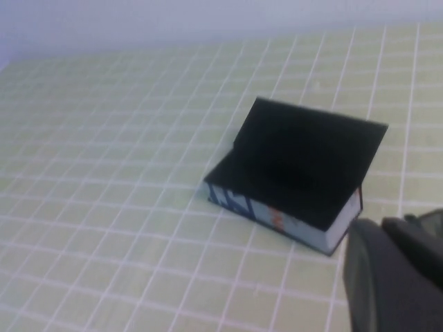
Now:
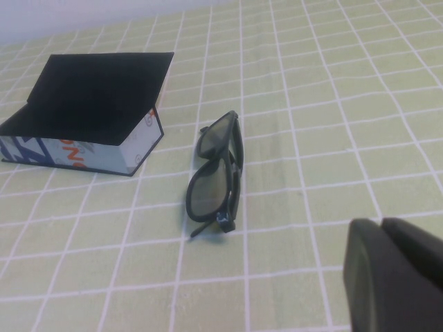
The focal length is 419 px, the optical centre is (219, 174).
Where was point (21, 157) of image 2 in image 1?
[226, 204]
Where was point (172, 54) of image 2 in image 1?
[385, 127]
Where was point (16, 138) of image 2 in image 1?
[227, 191]
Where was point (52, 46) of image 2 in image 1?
[244, 57]
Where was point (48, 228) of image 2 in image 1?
[252, 295]
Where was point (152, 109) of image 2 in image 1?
[358, 188]
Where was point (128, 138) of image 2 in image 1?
[333, 224]
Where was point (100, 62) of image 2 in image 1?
[307, 122]
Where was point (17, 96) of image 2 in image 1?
[215, 120]
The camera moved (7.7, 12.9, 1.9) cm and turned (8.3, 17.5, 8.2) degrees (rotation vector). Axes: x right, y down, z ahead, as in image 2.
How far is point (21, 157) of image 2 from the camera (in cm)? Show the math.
Same point in image 1: (226, 204)
Lens distortion: small
Without the rotation = (226, 204) rotated by (-8.3, -17.5, -8.2) degrees = (103, 277)
Parallax in y = 277 - 157 = 120 px
Pixels from centre = 277 - 174 = 103 px
Depth = (focal length * move down - pixels from centre * move ahead) / parallax = (419 * 12.9 - 103 * 1.9) / 120 = (5405.1 - 195.7) / 120 = 5209.4 / 120 = 43.4 cm
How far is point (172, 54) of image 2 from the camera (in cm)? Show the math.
Same point in image 1: (385, 127)
Lens distortion: small
Without the rotation = (385, 127) rotated by (-8.3, -17.5, -8.2) degrees = (245, 177)
Parallax in y = 177 - 54 = 123 px
Pixels from centre = 177 - 174 = 3 px
Depth = (focal length * move down - pixels from centre * move ahead) / parallax = (419 * 12.9 - 3 * 1.9) / 123 = (5405.1 - 5.7) / 123 = 5399.4 / 123 = 43.9 cm
